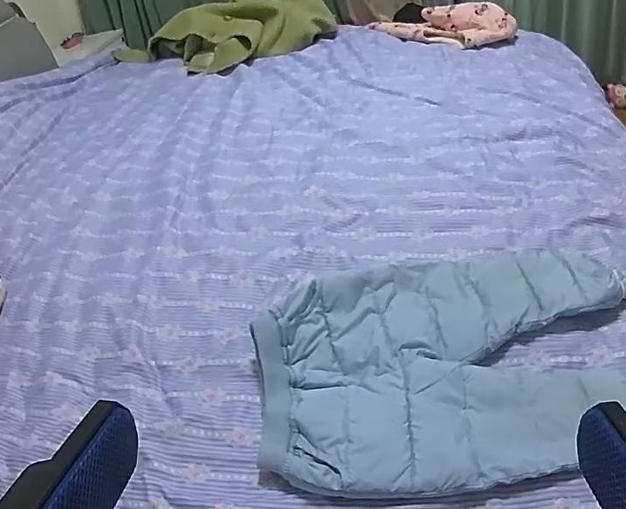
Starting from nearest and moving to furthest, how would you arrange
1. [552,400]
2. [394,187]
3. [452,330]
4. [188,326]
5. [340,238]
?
[552,400], [452,330], [188,326], [340,238], [394,187]

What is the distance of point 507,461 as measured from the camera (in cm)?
46.4

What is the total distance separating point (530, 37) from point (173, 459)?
5.030ft

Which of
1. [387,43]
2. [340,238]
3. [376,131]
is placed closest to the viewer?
[340,238]

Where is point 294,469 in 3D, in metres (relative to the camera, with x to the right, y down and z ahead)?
(-0.021, 0.209, 0.493)

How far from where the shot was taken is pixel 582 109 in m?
1.068

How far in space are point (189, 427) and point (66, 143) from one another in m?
0.902

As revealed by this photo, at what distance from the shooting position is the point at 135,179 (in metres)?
0.984

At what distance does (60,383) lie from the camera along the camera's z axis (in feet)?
2.135

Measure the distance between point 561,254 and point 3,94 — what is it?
57.11 inches

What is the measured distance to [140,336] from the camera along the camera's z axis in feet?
2.254

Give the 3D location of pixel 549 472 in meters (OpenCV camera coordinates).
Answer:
(0.223, 0.210, 0.446)

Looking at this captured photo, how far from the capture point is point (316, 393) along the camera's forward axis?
559 mm

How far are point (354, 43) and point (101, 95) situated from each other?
2.467ft

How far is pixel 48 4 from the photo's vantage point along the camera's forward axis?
226.9 cm

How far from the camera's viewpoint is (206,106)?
1.205m

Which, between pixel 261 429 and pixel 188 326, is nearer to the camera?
pixel 261 429

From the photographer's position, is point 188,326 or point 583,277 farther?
point 188,326

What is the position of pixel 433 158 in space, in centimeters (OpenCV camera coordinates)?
(21.4, -17.2, 92.7)

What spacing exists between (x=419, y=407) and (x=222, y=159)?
0.644m

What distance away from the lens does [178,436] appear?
56.6 cm

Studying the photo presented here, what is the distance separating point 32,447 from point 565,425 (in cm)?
62.7

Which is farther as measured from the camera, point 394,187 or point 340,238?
point 394,187
